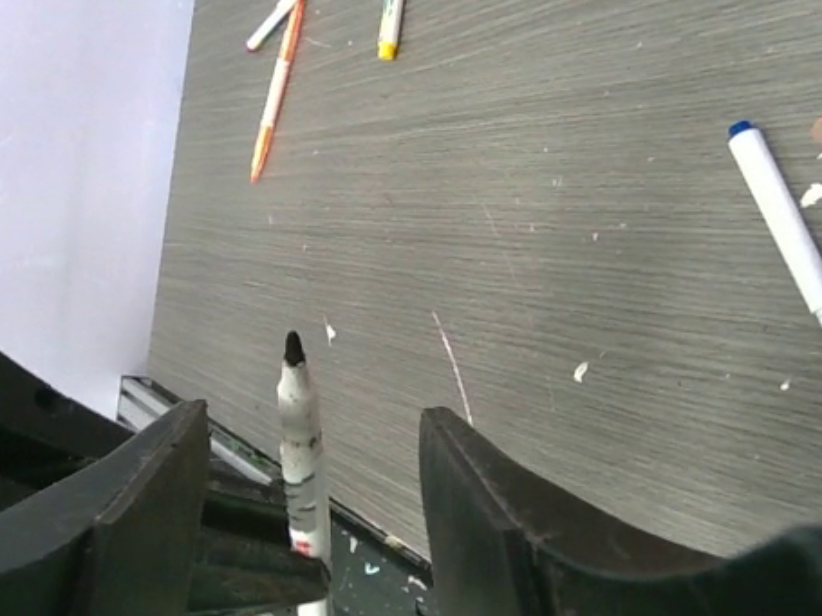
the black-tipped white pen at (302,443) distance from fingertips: 0.5 centimetres
